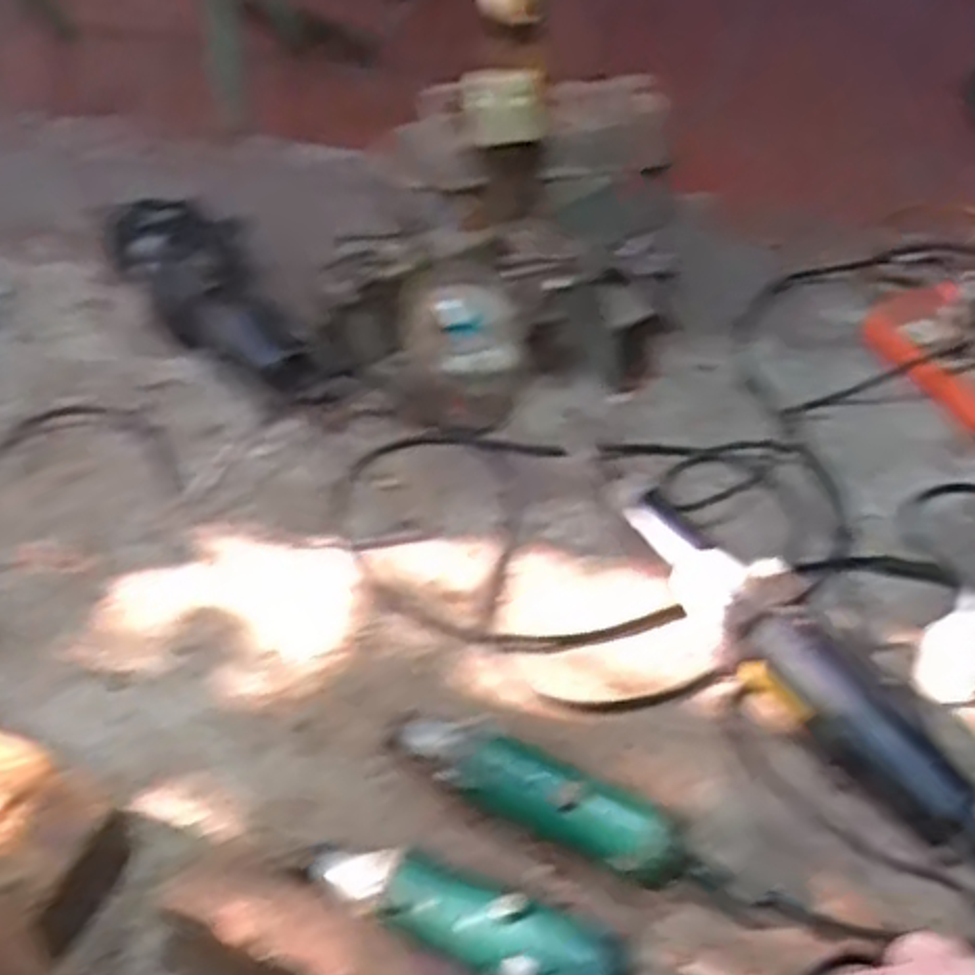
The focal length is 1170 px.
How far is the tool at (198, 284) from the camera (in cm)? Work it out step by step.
Edges: (136, 199), (296, 393)
True span parallel to the image plane ~ 23.2 cm
Span in pixels = sqrt((296 - 136)**2 + (393 - 199)**2) = 251 px
Distance from the camera = focal length * true span / span in pixels = 1170 * 23.2 / 251 = 108.1 cm
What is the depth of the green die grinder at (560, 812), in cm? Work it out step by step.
Edges: (397, 727), (687, 862)
True span parallel to the image plane ~ 19.7 cm
Span in pixels = sqrt((687 - 397)**2 + (862 - 727)**2) = 320 px
Distance from the camera = focal length * true span / span in pixels = 1170 * 19.7 / 320 = 72.0 cm
